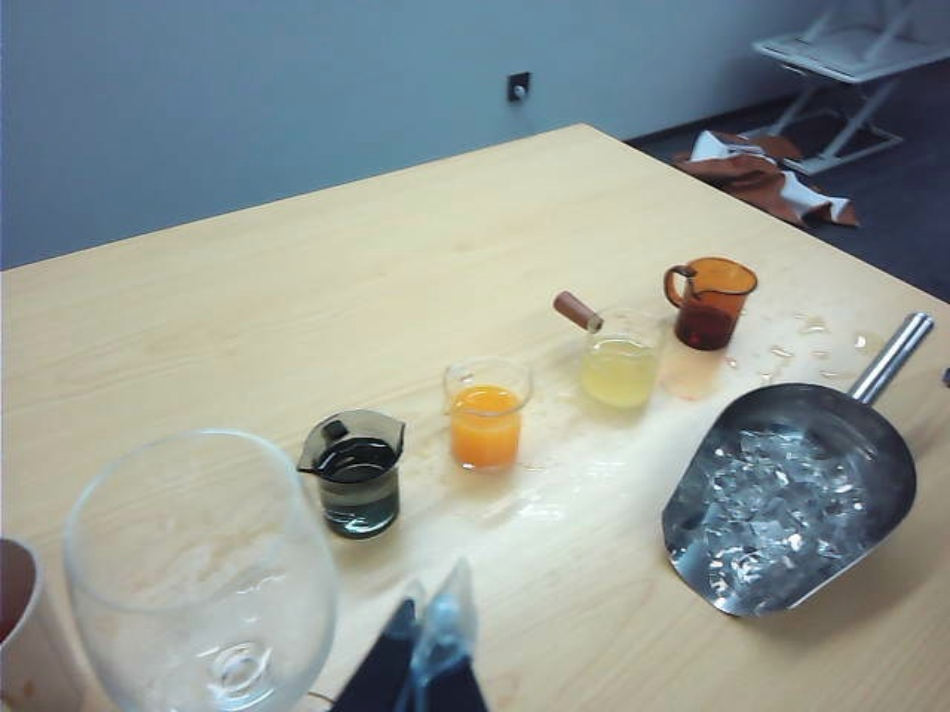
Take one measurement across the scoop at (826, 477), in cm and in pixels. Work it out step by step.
Real span: about 12.2 cm
Edges: (762, 387), (876, 546)
Apparent span = sqrt((876 - 762)^2 + (546 - 387)^2) = 196 px
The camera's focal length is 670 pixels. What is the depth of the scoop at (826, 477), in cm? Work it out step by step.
Distance from the camera = focal length * real span / apparent span = 670 * 12.2 / 196 = 41.7 cm
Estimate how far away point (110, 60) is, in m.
1.49
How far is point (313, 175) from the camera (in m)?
1.98
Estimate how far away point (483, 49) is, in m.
2.14
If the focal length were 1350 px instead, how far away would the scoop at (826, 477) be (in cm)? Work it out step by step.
Distance from the camera = focal length * real span / apparent span = 1350 * 12.2 / 196 = 84.0 cm
